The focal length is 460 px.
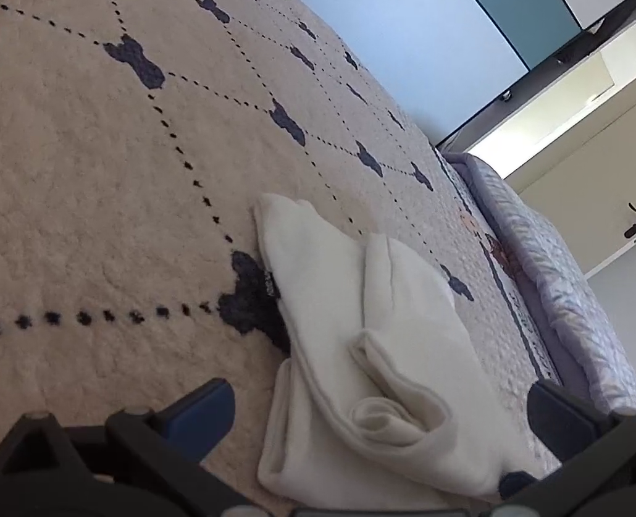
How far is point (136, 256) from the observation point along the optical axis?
0.21 meters

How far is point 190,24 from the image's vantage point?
45.4cm

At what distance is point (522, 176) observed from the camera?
8.663ft

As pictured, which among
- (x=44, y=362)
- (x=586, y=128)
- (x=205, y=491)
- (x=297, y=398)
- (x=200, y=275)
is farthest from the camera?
(x=586, y=128)

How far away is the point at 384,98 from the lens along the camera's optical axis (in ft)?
3.68

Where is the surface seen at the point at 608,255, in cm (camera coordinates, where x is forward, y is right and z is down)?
(190.5, 138.7, -2.5)

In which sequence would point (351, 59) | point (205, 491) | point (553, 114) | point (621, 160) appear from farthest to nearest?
1. point (553, 114)
2. point (621, 160)
3. point (351, 59)
4. point (205, 491)

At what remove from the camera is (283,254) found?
0.27 m

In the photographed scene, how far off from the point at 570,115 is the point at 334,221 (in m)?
3.09

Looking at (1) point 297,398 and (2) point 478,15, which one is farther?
(2) point 478,15

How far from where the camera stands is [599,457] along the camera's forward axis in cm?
6.6

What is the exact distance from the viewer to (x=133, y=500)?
0.06 metres

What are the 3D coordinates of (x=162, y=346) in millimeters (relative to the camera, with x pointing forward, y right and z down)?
(187, -67, 37)

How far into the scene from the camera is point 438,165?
3.545ft

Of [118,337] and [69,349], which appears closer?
[69,349]

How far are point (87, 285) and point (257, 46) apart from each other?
0.50 m

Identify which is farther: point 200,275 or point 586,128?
point 586,128

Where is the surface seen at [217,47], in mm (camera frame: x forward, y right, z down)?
(469, -118, -233)

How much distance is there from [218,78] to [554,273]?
29.80 inches

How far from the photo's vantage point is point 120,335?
17.5 cm

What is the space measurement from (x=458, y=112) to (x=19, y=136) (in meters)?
1.76

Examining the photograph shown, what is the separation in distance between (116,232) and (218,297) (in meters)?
0.06

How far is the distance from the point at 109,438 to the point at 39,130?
183 mm
